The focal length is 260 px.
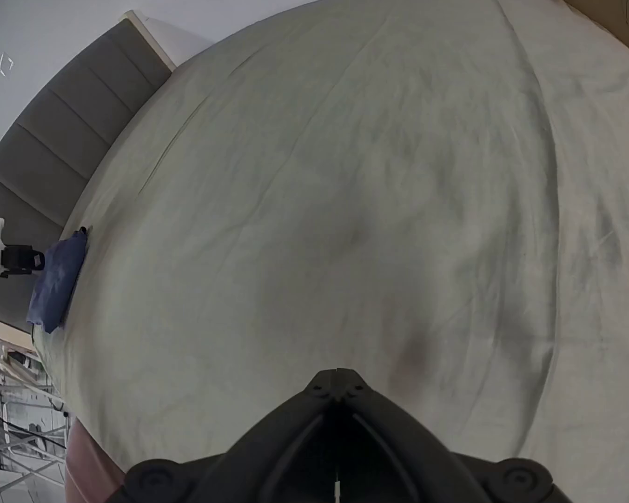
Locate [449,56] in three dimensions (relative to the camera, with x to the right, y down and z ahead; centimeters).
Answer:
(15.1, -23.1, 22.5)

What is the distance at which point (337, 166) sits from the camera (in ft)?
0.654

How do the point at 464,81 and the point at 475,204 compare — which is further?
the point at 464,81

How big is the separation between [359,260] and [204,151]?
0.252 metres

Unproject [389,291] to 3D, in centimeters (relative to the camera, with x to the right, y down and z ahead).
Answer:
(4.2, 2.3, 14.3)

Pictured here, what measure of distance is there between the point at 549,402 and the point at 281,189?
0.231m

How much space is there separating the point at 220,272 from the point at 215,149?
17.0cm

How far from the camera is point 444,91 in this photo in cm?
19.8

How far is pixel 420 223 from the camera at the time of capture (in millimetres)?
153

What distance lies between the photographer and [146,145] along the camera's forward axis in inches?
16.92

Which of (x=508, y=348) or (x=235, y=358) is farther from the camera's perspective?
(x=235, y=358)

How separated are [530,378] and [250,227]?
8.36 inches

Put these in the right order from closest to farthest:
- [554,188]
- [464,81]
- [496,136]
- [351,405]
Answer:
[351,405], [554,188], [496,136], [464,81]

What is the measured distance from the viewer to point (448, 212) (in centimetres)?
14.9

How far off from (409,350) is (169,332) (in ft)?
0.613

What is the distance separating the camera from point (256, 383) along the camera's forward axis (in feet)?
0.491

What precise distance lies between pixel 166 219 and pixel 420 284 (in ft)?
0.867

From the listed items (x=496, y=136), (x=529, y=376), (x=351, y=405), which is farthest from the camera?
(x=496, y=136)

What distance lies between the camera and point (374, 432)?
61 mm

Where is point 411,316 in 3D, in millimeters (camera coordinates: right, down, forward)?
(52, 35, 133)

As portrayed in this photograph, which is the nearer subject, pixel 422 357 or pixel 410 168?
pixel 422 357

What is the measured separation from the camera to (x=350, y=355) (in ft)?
0.448

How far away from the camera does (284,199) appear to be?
205 millimetres
